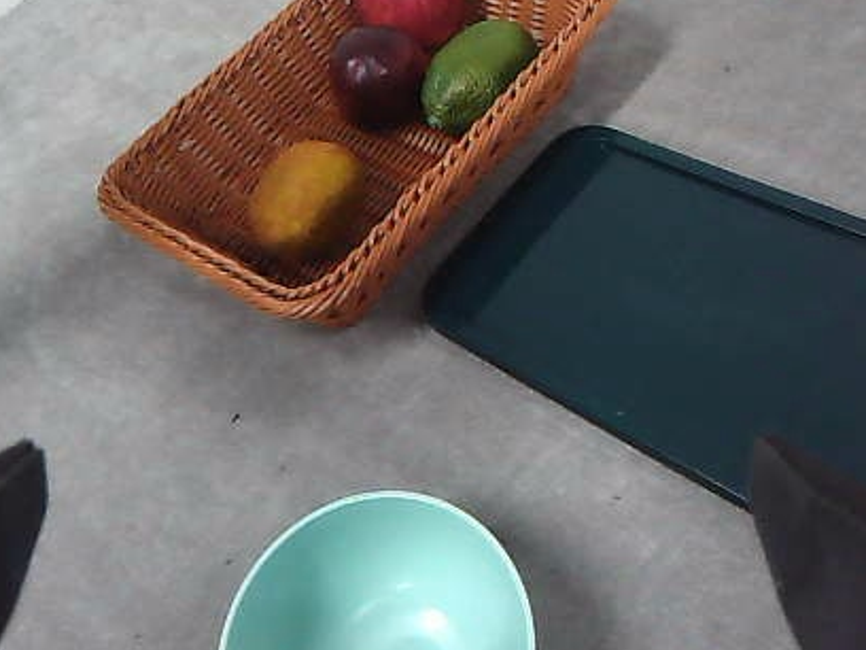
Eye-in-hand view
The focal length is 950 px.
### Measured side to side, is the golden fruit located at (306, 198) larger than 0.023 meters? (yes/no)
yes

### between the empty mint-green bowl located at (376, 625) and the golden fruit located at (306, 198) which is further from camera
The golden fruit, it's more distant.

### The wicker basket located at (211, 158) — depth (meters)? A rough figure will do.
Roughly 0.59 meters.

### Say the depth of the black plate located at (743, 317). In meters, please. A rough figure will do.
About 0.46 meters.

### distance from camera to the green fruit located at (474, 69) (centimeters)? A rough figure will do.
Estimated at 54 centimeters.

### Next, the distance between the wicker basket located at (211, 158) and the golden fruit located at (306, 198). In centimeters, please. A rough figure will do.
approx 11 centimeters

